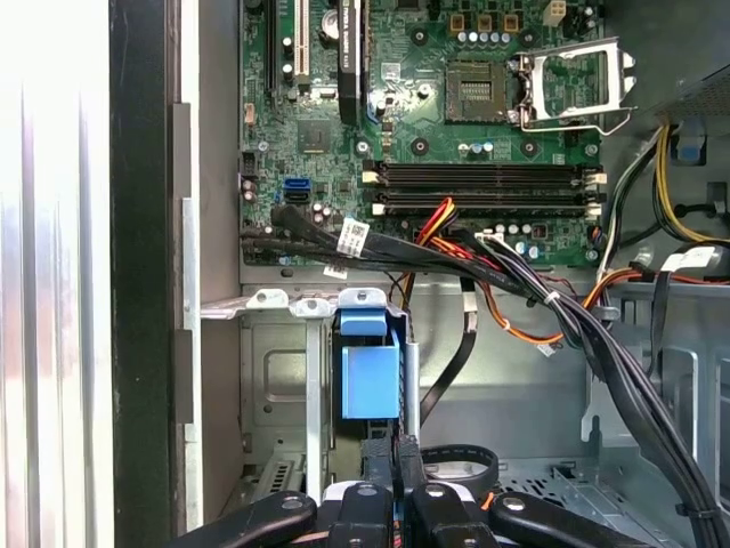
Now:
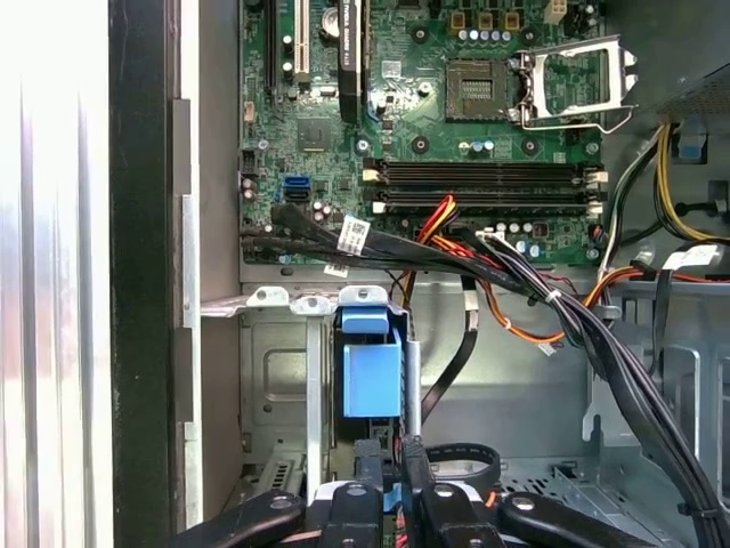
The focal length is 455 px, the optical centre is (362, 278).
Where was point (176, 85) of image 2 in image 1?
[176, 88]
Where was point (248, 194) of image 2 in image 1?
[248, 196]
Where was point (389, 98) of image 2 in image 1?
[388, 100]
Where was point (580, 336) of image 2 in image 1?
[578, 337]
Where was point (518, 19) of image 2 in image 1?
[517, 21]
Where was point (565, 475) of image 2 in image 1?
[564, 475]
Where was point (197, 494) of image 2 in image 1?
[198, 495]
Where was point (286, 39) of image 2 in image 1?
[286, 41]
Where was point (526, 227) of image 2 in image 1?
[525, 229]
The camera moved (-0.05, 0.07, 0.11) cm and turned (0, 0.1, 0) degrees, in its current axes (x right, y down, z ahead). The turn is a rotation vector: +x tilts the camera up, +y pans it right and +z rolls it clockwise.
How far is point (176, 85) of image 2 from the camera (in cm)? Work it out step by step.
In image 1: (176, 88)
Lens distortion: small
Without the rotation = (176, 88) rotated by (0, -0.1, 0) degrees = (175, 88)
Parallax in y = 88 - 85 = 3 px, too small to triangulate
Depth ≈ 14.9 cm
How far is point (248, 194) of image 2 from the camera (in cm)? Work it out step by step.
In image 1: (248, 196)
Lens distortion: small
Without the rotation = (248, 196) rotated by (0, -0.1, 0) degrees = (247, 196)
Parallax in y = 196 - 194 = 2 px, too small to triangulate
Depth ≈ 29.5 cm
